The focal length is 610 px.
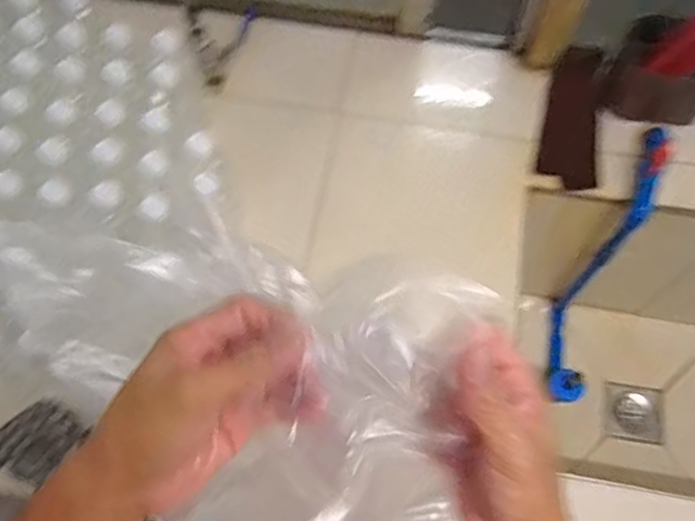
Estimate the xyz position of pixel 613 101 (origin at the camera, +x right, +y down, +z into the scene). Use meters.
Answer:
(0.401, -0.239, 0.917)

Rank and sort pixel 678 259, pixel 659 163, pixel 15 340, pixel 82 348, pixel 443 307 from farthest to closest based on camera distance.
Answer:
pixel 678 259, pixel 659 163, pixel 15 340, pixel 82 348, pixel 443 307

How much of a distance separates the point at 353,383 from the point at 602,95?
82.2 centimetres

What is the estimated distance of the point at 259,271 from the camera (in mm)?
486

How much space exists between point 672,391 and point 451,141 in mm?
665

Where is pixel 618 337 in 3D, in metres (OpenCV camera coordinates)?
(0.533, 0.153, 1.184)

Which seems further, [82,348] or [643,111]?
[643,111]

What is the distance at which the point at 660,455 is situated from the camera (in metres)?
1.09

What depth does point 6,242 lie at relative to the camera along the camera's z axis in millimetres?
451

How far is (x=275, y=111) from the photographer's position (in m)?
0.92

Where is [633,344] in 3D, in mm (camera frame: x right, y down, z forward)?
(560, 165, 1178)

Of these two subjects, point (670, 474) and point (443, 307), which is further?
point (670, 474)

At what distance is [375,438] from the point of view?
32.5 centimetres

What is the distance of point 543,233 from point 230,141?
59.6 centimetres

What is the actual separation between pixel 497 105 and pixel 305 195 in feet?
1.08

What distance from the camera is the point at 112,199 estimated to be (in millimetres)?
667

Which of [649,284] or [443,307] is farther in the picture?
[649,284]

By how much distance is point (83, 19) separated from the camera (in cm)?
78.7

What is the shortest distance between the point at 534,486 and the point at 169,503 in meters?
0.20

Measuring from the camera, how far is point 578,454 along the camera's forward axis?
1104 millimetres

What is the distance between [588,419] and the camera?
3.697ft

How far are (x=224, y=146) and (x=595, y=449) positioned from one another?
850 mm

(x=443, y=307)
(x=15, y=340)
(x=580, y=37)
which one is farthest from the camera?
(x=580, y=37)
